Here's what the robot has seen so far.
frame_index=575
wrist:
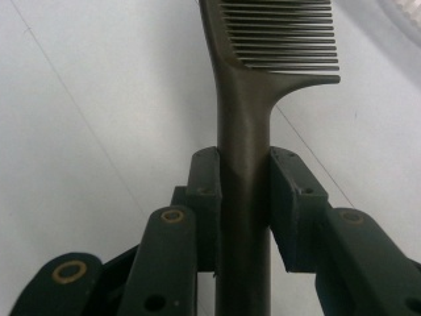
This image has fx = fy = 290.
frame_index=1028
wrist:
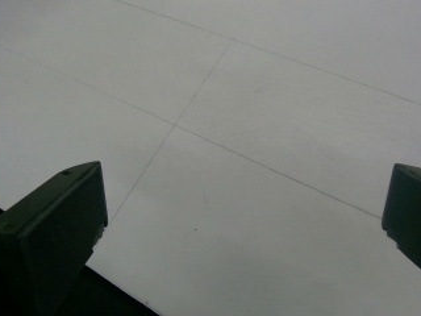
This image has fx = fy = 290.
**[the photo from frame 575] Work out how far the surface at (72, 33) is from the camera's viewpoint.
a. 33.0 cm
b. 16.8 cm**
b. 16.8 cm

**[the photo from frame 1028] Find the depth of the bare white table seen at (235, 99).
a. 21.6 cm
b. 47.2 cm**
a. 21.6 cm

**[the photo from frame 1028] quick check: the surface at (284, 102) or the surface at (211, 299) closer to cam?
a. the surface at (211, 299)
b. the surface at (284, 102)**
a. the surface at (211, 299)

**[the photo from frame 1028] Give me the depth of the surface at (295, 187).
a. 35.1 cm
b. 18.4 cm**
b. 18.4 cm

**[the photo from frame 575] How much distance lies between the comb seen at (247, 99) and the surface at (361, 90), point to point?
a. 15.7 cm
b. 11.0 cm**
b. 11.0 cm

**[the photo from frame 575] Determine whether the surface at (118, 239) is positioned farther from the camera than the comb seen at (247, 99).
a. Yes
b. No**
a. Yes

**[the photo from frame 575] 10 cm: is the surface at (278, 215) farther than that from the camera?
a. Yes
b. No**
b. No

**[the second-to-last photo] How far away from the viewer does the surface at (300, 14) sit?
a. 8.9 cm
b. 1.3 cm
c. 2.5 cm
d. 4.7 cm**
a. 8.9 cm

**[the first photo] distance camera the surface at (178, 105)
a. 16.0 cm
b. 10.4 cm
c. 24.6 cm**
a. 16.0 cm

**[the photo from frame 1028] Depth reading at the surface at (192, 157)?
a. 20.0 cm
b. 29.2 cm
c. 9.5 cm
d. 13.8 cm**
a. 20.0 cm

